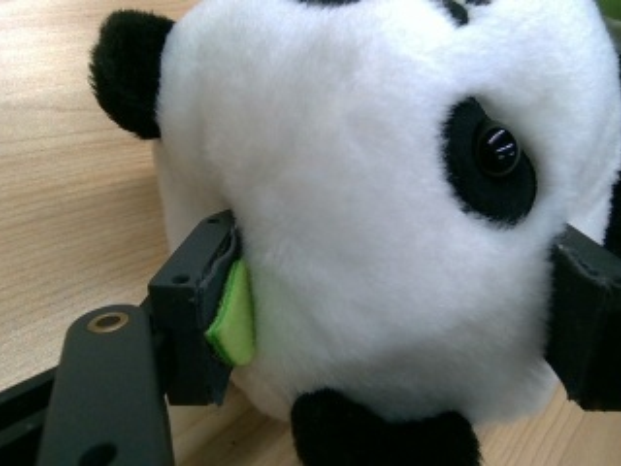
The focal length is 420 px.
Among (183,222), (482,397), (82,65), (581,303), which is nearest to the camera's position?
(581,303)

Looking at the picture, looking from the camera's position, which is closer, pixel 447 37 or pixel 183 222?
pixel 447 37

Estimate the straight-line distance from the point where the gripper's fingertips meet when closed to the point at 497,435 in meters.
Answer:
0.09

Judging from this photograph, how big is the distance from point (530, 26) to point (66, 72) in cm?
16.4

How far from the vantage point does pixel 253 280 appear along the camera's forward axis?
0.288 ft

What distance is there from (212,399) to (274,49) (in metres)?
0.07

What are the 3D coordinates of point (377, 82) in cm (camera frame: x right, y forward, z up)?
(1.3, 8.2, 3.0)

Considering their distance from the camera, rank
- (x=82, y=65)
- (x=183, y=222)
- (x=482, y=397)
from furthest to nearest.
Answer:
1. (x=82, y=65)
2. (x=183, y=222)
3. (x=482, y=397)

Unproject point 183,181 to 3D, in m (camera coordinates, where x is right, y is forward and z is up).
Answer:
(-0.036, 0.123, 0.015)

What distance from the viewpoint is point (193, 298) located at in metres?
0.07

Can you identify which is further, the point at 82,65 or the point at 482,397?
the point at 82,65

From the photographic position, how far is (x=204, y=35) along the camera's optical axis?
106 millimetres

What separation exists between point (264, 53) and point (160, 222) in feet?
0.25

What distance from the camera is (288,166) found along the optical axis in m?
0.09

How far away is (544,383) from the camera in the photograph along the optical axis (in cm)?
8.5

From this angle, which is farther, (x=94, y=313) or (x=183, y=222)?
(x=183, y=222)

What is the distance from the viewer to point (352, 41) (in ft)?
0.28

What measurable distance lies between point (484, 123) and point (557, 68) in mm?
19

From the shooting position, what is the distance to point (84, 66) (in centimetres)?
17.2

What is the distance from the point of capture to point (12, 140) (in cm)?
14.4

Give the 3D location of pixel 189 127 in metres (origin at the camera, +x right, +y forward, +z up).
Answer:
(-0.031, 0.111, 0.028)

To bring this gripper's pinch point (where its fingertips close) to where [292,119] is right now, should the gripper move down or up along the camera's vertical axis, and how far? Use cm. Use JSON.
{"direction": "up", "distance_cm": 3.1}

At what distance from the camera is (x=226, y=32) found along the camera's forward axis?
3.99 inches

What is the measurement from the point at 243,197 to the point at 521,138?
61 mm

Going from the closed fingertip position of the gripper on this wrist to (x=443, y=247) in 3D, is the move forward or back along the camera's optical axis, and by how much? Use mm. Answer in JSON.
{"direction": "back", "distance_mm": 28}

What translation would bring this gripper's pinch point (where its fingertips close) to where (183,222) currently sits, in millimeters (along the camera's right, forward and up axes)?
(-56, 20, 10)
